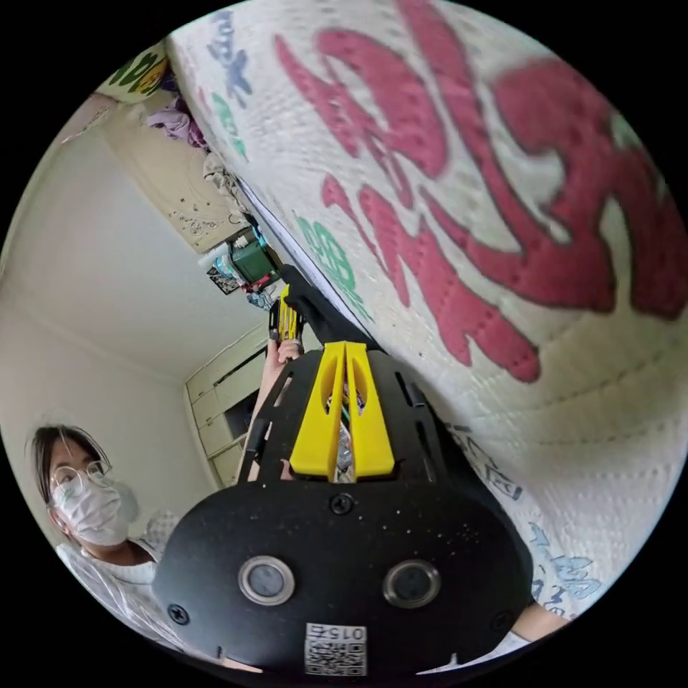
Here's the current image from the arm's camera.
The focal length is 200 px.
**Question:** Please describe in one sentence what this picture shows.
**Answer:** A fisheye view shows a black gripper with yellow jaws beside a white quilted fabric bearing large red markings, while a person wearing glasses and a face mask is visible at the lower left of a room.

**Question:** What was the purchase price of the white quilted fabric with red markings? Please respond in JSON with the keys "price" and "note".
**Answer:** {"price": null, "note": "The purchase price cannot be determined from the photo."}

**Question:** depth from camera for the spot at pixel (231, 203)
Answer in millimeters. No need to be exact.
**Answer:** The distance between the lens and the spot at pixel (231, 203) is 1135 mm.

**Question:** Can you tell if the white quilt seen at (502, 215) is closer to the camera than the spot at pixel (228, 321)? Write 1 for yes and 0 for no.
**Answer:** 1

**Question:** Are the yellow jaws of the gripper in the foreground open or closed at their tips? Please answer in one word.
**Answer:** Closed

